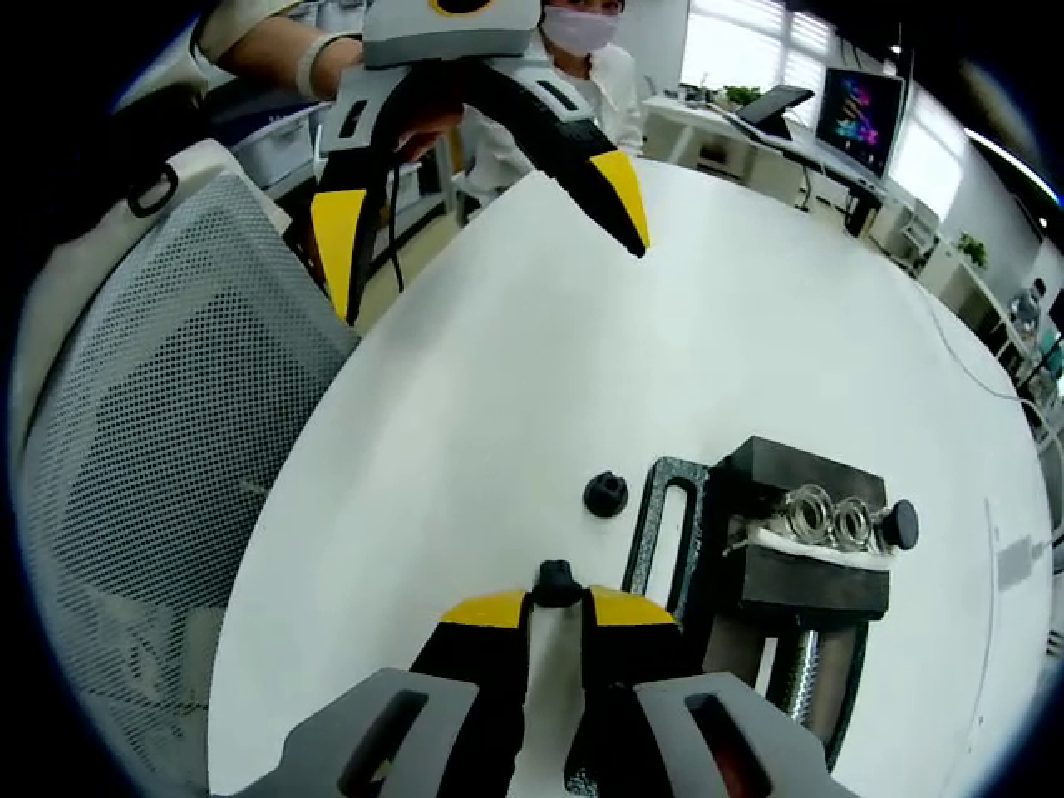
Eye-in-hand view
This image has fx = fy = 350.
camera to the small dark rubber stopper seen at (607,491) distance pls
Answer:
13.7 centimeters
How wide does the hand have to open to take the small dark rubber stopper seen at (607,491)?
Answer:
1.8 centimeters
